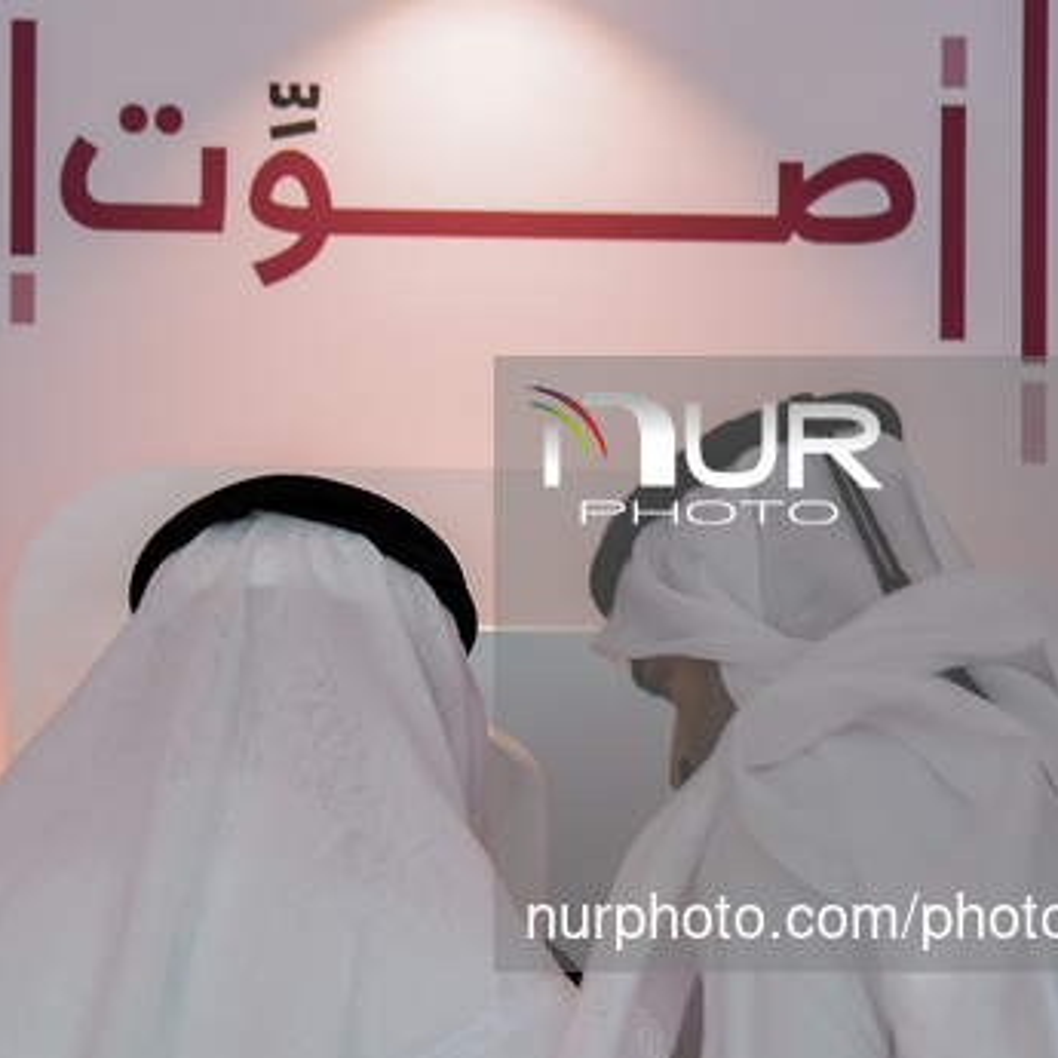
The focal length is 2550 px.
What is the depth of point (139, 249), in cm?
183.3
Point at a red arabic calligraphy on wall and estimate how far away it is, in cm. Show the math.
Pixel: (486, 225)
Edges: (62, 200), (909, 213)
Size in the image = sqrt((909 - 62)^2 + (213 - 200)^2) = 847 px
Physical size: about 61.4 cm
Distance from the camera = focal length * physical size / size in the image = 2550 * 61.4 / 847 = 184.9 cm
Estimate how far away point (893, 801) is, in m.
1.302
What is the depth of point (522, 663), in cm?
183.0
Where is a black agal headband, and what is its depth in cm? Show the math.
Pixel: (320, 510)
Edges: (170, 519), (455, 556)
Size in the image = sqrt((455 - 170)^2 + (556 - 519)^2) = 287 px
Physical size: about 16.9 cm
Distance from the camera = focal length * physical size / size in the image = 2550 * 16.9 / 287 = 150.2 cm
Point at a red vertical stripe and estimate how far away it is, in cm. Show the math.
Pixel: (23, 139)
Edges: (23, 19), (23, 256)
Size in the image = 256 - 19 = 237 px
Physical size: about 16.9 cm
Distance from the camera = focal length * physical size / size in the image = 2550 * 16.9 / 237 = 181.8 cm
